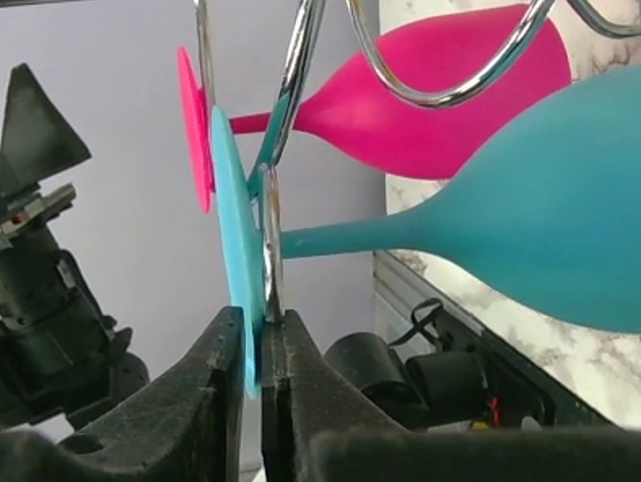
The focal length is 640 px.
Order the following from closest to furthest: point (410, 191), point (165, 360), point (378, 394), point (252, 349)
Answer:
point (252, 349) → point (378, 394) → point (410, 191) → point (165, 360)

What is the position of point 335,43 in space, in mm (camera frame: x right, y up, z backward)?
(17, 230, -746)

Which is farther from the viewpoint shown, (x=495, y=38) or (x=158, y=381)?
(x=495, y=38)

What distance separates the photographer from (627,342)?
0.392m

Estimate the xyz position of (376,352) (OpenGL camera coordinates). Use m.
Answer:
(0.046, -0.092, -0.536)

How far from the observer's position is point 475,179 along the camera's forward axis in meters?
0.172

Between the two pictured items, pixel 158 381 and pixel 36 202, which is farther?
pixel 36 202

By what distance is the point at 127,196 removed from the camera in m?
0.736

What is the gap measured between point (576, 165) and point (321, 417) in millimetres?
108

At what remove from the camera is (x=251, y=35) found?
0.724 metres

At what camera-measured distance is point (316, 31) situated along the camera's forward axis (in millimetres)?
136

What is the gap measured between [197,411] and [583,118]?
0.419 ft

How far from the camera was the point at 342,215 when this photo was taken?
0.813 metres

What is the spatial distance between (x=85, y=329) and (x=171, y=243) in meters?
0.333

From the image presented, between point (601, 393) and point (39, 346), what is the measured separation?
0.373 m

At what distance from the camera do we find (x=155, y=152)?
2.398 ft

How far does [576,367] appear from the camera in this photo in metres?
0.445

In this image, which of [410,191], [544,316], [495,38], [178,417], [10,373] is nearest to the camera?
[178,417]

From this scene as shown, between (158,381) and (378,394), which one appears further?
(378,394)

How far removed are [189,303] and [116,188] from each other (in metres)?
0.168

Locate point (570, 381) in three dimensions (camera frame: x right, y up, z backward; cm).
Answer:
(17.4, -9.8, -45.5)

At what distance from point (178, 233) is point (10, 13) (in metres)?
0.299

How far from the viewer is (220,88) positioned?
73.0 centimetres
